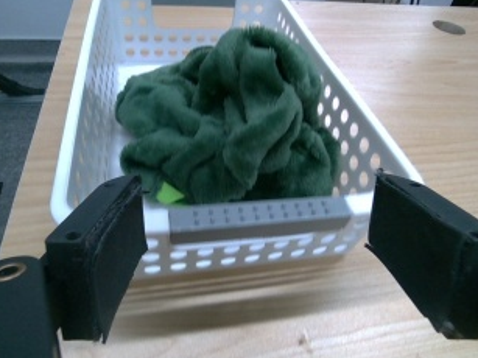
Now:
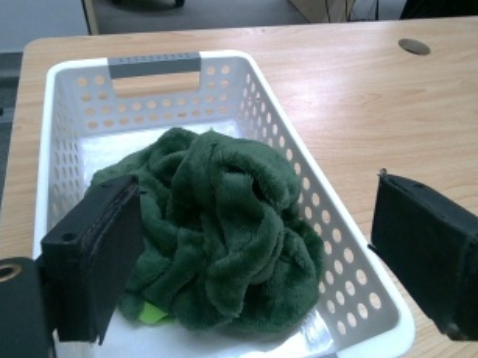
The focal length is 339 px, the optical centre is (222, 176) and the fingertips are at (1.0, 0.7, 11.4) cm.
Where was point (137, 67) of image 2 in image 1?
out of view
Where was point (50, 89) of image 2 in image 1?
[96, 4]
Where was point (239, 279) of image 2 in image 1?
[255, 142]
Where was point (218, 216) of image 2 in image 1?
[241, 91]
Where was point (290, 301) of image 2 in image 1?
[303, 188]
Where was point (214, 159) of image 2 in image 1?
[241, 33]
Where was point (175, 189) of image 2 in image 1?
[202, 76]
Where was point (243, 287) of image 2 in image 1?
[259, 151]
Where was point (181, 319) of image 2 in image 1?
[196, 192]
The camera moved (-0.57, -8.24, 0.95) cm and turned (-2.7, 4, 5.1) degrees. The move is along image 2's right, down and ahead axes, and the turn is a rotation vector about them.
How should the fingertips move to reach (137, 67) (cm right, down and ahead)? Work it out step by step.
Match in image 1: out of view, so can't triangulate
Depth by eye ~ 29.0 cm
Right of the camera = (x - centre x) * depth / focal length = (137 - 222) * 29.0 / 339 = -7.3 cm
Down from the camera = (y - centre y) * depth / focal length = (67 - 176) * 29.0 / 339 = -9.3 cm
Offset = (right, down, depth) - fingertips = (-7.3, -9.3, 29.0) - (1.0, 0.7, 11.4) = (-8.3, -10.0, 17.6) cm
If I closed now, would that point be between the fingertips? no
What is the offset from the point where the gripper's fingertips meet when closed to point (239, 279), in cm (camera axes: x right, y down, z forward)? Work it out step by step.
Match in image 1: (255, 142)
Lens distortion: small
Corrected for the turn = (255, 142) rotated by (2.7, -4, -5.1) degrees = (228, 124)
Parallax in y = 124 - 279 = -155 px
Pixels from centre = 124 - 176 = -52 px
Depth = (focal length * move down - pixels from centre * move ahead) / parallax = (339 * (-8.24) - (-52) * 0.95) / (-155) = (-2793.36 - (-49.4)) / (-155) = -2743.96 / (-155) = 17.7 cm
Right of the camera = (x - centre x) * depth / focal length = (239 - 222) * 17.7 / 339 = 0.9 cm
Down from the camera = (y - centre y) * depth / focal length = (279 - 176) * 17.7 / 339 = 5.4 cm
Offset = (right, down, depth) - fingertips = (0.9, 5.4, 17.7) - (1.0, 0.7, 11.4) = (-0.1, 4.7, 6.3) cm
If I closed now, would that point be between the fingertips? no
